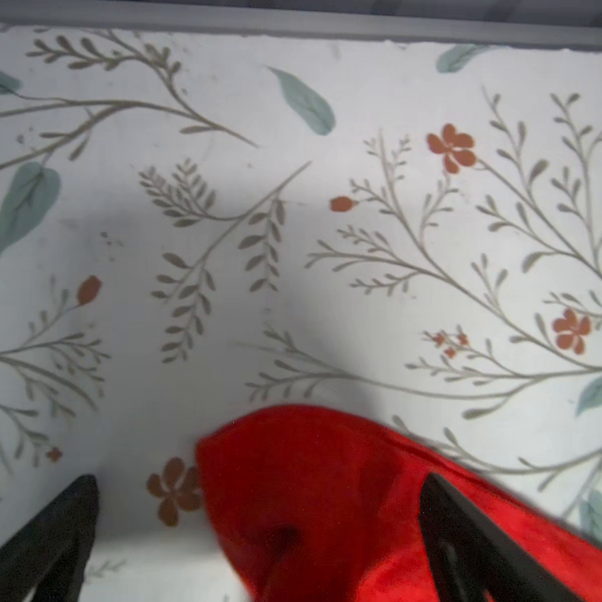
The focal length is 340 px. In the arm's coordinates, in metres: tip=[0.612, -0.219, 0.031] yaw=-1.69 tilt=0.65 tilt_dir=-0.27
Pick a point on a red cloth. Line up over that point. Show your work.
Red cloth: at (312, 479)
Where the gripper would land: (251, 485)
Offset right in the picture ≈ 0.019 m
Offset up in the picture ≈ 0.000 m
Picture right, in the arm's axes = (cos(yaw), sin(yaw)) = (cos(-1.69), sin(-1.69)) = (-0.119, -0.993)
Picture up, in the arm's axes = (-sin(yaw), cos(yaw)) = (0.993, -0.119)
Move = offset right × picture right + offset up × picture up = 0.019 × (-0.119, -0.993) + 0.000 × (0.993, -0.119) = (-0.002, -0.019) m
Goal = tip + move = (0.612, -0.219) + (-0.002, -0.019) = (0.610, -0.238) m
Distance to move = √((-0.002)² + (-0.019)²) = 0.019 m
Lined up to begin with (within 0.02 m)? 0.019 < 0.02, so yes
